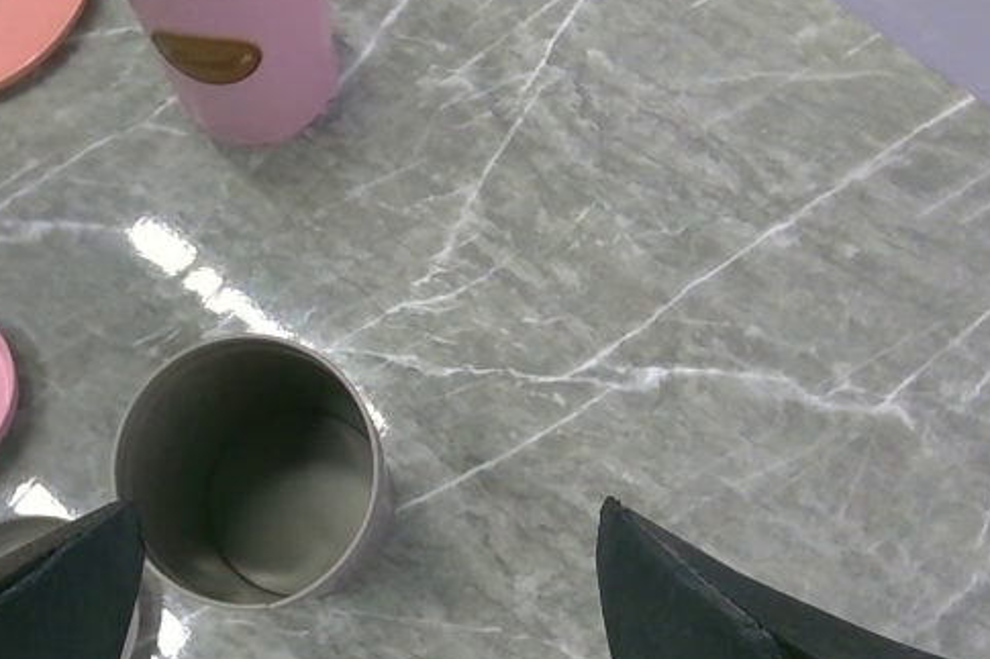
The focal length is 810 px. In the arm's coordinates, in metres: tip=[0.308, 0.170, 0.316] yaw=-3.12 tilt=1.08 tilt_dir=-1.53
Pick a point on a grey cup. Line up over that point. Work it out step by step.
Grey cup: pixel (248, 451)
Where the gripper would land: (411, 566)
Error right in the image ≈ -0.094 m
Error up in the image ≈ 0.065 m
Image right, in the arm's axes = (cos(yaw), sin(yaw)) = (cos(-3.12), sin(-3.12)) = (-1.000, -0.022)
Image up, in the arm's axes = (-sin(yaw), cos(yaw)) = (0.022, -1.000)
Move = error right × image right + error up × image up = -0.094 × (-1.000, -0.022) + 0.065 × (0.022, -1.000) = (0.095, -0.063) m
Target = tip + move = (0.308, 0.170) + (0.095, -0.063) = (0.403, 0.107) m
Distance to move = √(0.095² + (-0.063)²) = 0.114 m
Lined up to begin with (within 0.02 m)? 0.114 ≥ 0.02, so no
